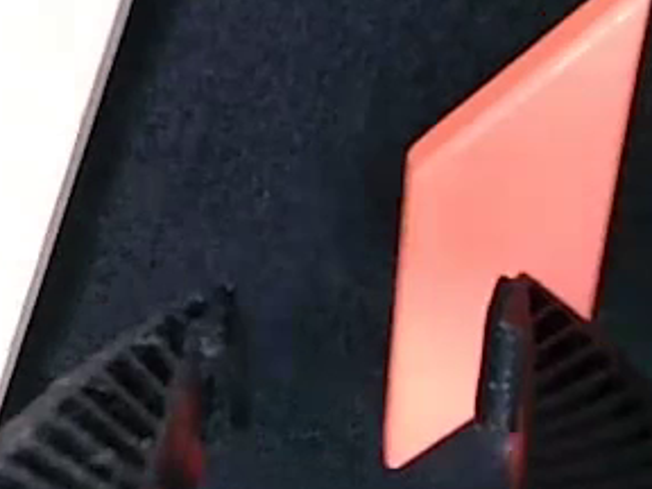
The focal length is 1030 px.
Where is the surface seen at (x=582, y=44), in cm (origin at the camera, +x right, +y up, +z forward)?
(3.0, 2.4, 12.1)

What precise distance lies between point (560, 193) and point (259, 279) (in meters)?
0.04

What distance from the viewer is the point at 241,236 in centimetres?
14.1

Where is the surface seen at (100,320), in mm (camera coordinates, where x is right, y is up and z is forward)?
(-32, -11, 148)

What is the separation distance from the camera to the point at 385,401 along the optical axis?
155 millimetres

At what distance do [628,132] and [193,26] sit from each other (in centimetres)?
5.7

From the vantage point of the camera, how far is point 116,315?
14.8cm

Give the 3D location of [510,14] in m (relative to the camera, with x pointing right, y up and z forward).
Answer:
(0.023, 0.028, 0.125)

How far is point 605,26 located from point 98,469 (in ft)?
0.24

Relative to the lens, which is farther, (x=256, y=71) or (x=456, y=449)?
(x=456, y=449)

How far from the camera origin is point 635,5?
0.12 meters

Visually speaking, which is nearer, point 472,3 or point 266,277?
point 472,3

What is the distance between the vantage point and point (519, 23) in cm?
12.5

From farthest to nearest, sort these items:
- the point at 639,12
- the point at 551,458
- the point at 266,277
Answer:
the point at 266,277 → the point at 639,12 → the point at 551,458

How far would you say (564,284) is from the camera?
0.14 metres

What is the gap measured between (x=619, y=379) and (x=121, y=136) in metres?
0.07

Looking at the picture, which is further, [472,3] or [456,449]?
[456,449]

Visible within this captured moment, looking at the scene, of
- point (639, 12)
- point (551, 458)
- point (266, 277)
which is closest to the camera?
point (551, 458)

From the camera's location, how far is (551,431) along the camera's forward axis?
0.332ft

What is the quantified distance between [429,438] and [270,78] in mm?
60

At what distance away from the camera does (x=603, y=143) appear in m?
0.13

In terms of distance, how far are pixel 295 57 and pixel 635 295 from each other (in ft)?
0.19

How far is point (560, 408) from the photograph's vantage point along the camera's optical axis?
0.340 feet
